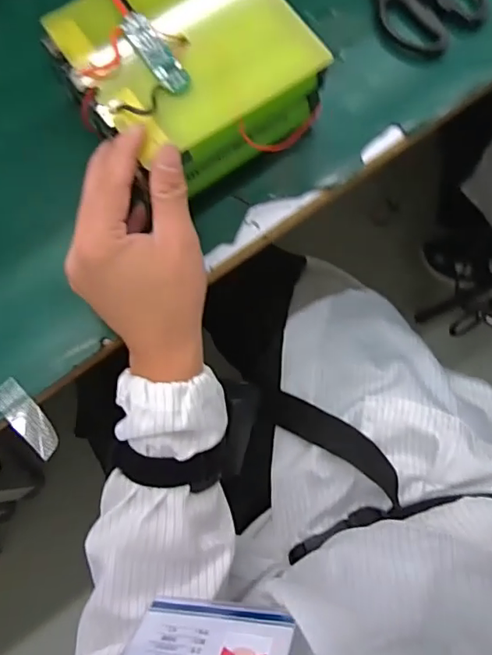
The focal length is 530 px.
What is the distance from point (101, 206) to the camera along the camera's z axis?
30.2 cm

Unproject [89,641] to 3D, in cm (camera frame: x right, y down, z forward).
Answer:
(-9.9, 19.7, 33.0)

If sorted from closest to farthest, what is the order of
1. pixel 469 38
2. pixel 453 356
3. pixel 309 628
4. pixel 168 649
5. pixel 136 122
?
pixel 309 628, pixel 168 649, pixel 136 122, pixel 469 38, pixel 453 356

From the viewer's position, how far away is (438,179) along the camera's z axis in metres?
0.926

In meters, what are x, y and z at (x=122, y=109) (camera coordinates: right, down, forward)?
(-0.079, -0.139, 0.327)

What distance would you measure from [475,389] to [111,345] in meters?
0.370

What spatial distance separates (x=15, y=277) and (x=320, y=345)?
0.310m

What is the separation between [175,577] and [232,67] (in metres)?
0.332

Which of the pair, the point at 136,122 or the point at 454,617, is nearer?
the point at 454,617

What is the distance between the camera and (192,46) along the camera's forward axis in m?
0.337

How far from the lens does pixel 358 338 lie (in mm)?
528

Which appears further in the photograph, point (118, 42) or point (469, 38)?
point (469, 38)

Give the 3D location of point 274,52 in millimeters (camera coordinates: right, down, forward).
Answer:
(18, -182, 345)

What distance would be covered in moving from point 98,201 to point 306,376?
28.3cm

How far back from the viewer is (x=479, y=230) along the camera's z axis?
2.771 ft

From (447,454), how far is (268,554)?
6.66 inches

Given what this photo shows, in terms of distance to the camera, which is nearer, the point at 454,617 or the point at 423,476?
the point at 454,617

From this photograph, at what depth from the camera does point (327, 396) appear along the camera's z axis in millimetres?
495

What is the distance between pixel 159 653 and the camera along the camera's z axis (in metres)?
0.289

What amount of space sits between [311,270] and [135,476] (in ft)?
1.148

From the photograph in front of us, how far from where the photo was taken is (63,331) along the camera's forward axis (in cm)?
55.3

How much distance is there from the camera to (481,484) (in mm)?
455

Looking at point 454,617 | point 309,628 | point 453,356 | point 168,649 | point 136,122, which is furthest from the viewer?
point 453,356
